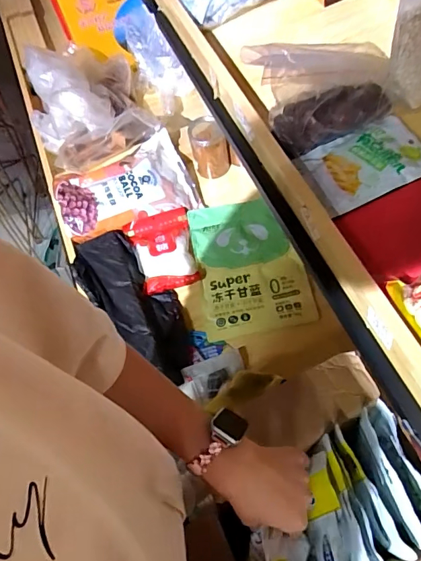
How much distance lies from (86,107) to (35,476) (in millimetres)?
996

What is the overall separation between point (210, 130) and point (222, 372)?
57.5 cm

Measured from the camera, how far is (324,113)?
1.728 feet

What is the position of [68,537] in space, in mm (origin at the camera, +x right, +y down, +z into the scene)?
(-75, 137, 230)

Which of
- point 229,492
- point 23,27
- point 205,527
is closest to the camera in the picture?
point 229,492

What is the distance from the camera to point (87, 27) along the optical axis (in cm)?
118.4

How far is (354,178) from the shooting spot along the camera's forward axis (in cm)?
51.4

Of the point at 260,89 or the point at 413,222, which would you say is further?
the point at 260,89

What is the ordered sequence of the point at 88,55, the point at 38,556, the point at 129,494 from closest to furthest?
the point at 38,556, the point at 129,494, the point at 88,55

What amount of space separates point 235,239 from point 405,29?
1.798 ft

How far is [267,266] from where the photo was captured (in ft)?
3.041

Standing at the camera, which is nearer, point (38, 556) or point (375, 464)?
point (38, 556)

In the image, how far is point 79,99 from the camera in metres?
1.056

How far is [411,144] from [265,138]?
181 mm

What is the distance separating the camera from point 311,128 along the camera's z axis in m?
0.539

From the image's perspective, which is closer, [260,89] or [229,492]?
[229,492]

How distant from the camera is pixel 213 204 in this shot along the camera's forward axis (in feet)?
3.473

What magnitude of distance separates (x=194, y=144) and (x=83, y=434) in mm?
830

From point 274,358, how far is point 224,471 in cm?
45.0

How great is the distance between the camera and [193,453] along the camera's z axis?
380 millimetres

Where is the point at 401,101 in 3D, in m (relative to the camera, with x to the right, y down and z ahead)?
(0.246, -0.230, 0.559)

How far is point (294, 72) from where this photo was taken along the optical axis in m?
0.488

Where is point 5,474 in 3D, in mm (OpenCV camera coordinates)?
(-101, 96, 217)
